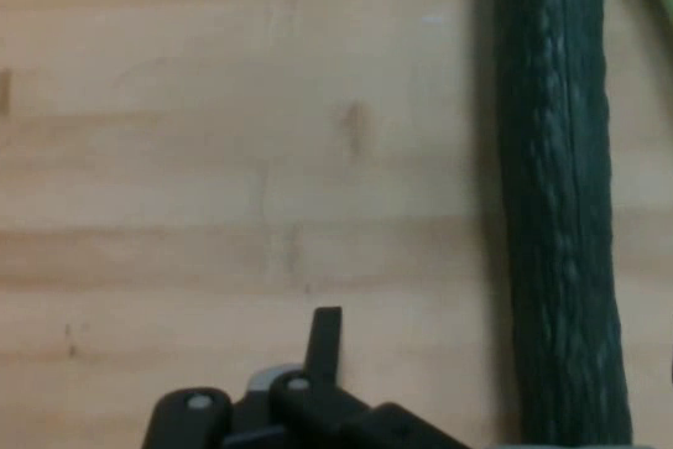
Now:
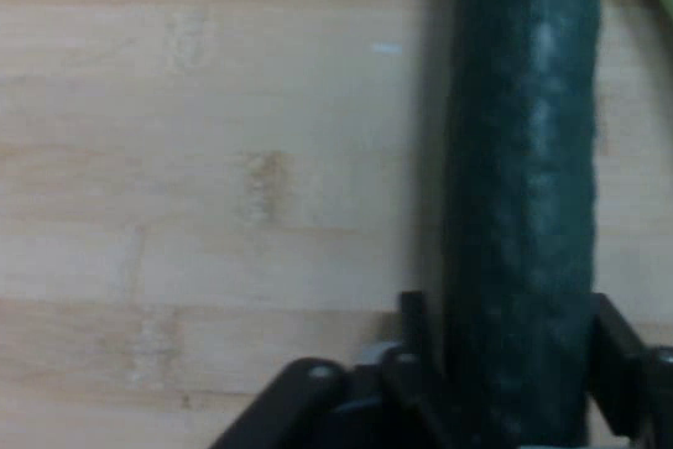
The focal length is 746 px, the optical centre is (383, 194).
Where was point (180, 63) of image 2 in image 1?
[278, 41]
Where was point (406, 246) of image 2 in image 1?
[460, 167]
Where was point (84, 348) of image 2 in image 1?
[229, 256]
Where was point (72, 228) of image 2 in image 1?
[210, 170]
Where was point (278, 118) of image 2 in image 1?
[357, 78]
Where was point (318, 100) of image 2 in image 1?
[386, 63]
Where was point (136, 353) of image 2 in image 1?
[267, 257]
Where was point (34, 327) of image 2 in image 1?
[190, 243]
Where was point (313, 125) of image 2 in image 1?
[383, 82]
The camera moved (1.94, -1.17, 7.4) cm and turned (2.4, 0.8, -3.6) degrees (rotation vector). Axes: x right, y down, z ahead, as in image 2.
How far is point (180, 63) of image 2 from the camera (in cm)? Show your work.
Match in image 1: (278, 41)
Lens distortion: small
Corrected for the turn = (278, 41) rotated by (-2.4, -0.8, 3.6) degrees = (277, 66)
Disparity in x = 277 - 180 = 97 px
Pixels from centre = 277 - 383 = -106 px
Depth = (focal length × move right - pixels from centre × move ahead) / disparity = (746 × 1.94 - (-106) × 7.4) / 97 = (1447.24 - (-784.4)) / 97 = 2231.64 / 97 = 23.0 cm
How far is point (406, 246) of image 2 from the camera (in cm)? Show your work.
Match in image 1: (460, 167)
Lens distortion: small
Corrected for the turn = (460, 167) rotated by (-2.4, -0.8, 3.6) degrees = (450, 203)
Disparity in x = 450 - 406 = 44 px
Pixels from centre = 450 - 383 = 67 px
Depth = (focal length × move right - pixels from centre × move ahead) / disparity = (746 × 1.94 - 67 × 7.4) / 44 = (1447.24 - 495.8) / 44 = 951.44 / 44 = 21.6 cm
